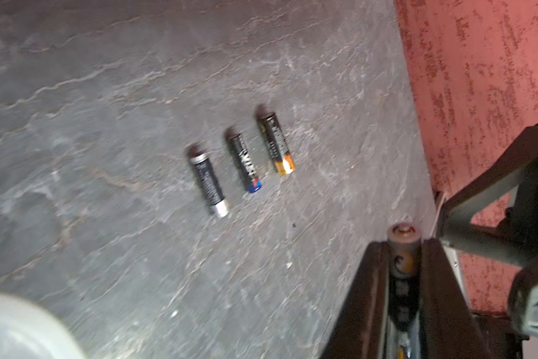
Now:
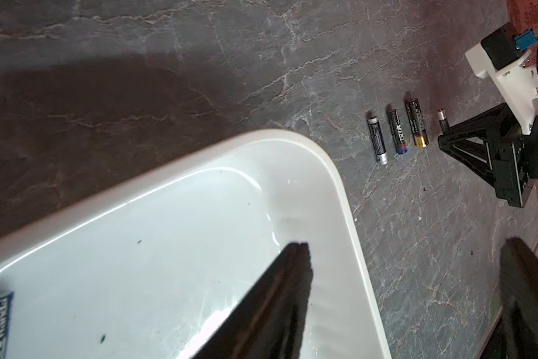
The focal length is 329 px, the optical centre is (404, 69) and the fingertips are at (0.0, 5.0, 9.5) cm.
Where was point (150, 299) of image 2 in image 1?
out of view
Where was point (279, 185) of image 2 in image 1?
out of view
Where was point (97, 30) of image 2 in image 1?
out of view
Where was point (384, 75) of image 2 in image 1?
[219, 88]
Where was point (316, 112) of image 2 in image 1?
[70, 171]
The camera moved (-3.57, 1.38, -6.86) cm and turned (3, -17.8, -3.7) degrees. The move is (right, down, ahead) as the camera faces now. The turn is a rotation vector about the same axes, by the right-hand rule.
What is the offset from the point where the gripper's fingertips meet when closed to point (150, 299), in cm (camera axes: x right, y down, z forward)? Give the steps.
Match in image 1: out of view, so can't triangulate
Depth by eye ~ 16.4 cm
Right of the camera ~ -12.7 cm
Down from the camera ~ 10.8 cm
Offset = (right, down, depth) - fingertips = (-12.7, 10.8, 16.4) - (0.0, 5.0, 9.5) = (-12.7, 5.8, 6.9) cm
Would the fingertips close on that exact spot? no
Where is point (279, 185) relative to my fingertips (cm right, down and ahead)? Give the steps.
Match in image 1: out of view, so can't triangulate
Depth by eye ~ 20.7 cm
Right of the camera ~ -7.9 cm
Down from the camera ~ 6.8 cm
Offset = (right, down, depth) - fingertips = (-7.9, 6.8, 20.7) - (0.0, 5.0, 9.5) = (-7.9, 1.8, 11.2) cm
Would the fingertips close on that exact spot? no
